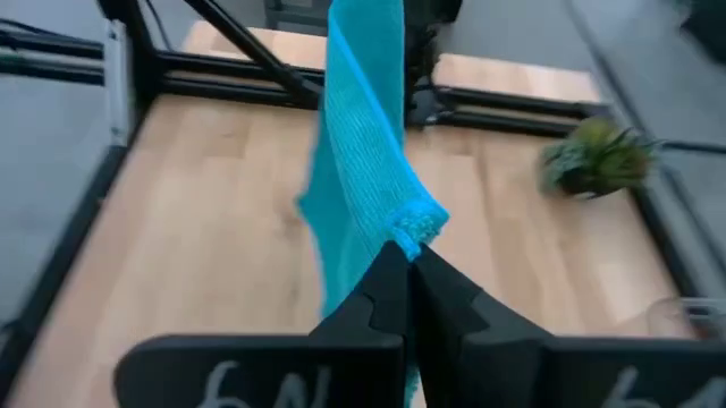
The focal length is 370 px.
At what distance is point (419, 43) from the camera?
0.458 metres

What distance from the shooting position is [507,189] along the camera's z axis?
0.532 metres

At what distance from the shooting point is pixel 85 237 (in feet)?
1.329

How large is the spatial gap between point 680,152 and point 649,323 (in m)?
2.252

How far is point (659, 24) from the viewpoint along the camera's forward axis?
2.897 m

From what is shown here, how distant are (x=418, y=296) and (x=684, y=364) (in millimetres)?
45

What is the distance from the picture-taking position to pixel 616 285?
0.468 meters

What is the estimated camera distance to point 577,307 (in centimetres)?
44.3

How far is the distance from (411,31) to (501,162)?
9.50 inches

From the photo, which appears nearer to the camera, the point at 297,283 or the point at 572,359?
the point at 572,359

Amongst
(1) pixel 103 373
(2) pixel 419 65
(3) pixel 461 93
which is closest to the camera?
(1) pixel 103 373

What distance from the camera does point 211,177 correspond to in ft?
1.546

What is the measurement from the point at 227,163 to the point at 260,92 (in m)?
0.129

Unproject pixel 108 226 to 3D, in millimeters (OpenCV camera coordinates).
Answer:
(-293, 25, 416)

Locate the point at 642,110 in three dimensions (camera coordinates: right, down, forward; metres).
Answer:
(1.687, -0.570, 2.225)

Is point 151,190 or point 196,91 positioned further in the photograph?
point 196,91

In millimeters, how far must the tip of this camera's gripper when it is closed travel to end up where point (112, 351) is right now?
366

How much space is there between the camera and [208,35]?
0.625 meters

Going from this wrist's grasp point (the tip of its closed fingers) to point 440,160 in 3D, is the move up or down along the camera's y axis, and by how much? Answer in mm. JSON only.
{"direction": "up", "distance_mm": 83}

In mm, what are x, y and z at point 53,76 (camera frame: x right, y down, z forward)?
(-435, -178, 510)

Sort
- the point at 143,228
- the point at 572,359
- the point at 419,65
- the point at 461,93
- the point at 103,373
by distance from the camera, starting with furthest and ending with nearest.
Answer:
the point at 461,93, the point at 419,65, the point at 143,228, the point at 103,373, the point at 572,359

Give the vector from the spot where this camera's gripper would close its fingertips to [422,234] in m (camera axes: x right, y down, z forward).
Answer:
(0.006, -0.010, 0.001)

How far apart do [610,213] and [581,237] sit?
76 mm

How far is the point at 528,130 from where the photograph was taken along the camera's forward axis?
0.601 m

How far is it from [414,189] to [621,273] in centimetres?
49.1

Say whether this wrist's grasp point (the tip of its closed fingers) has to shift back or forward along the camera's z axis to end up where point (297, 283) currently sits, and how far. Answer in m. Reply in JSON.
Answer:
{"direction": "forward", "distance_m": 0.301}

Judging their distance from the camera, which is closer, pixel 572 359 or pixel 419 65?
pixel 572 359
